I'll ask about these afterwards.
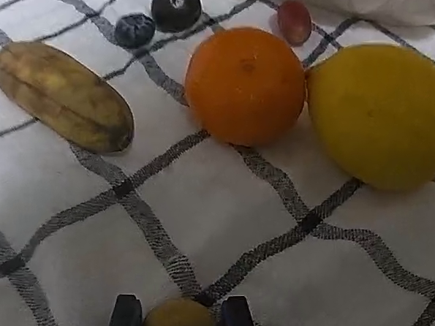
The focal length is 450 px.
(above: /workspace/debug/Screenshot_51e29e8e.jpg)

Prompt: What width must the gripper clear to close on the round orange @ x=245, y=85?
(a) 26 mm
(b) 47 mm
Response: (b)

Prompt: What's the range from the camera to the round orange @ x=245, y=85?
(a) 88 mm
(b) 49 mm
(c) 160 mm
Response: (c)

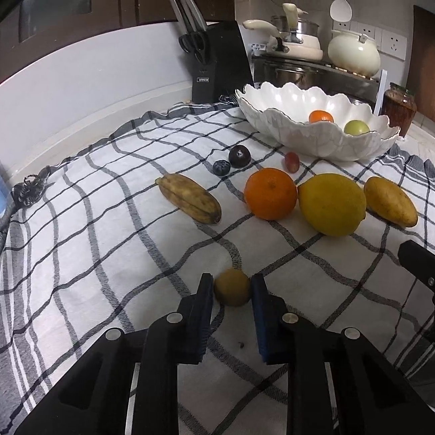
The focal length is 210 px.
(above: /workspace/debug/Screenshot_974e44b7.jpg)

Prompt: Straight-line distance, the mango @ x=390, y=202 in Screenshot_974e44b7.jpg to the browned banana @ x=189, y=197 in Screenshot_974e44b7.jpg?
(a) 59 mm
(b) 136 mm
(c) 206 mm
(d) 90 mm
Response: (c)

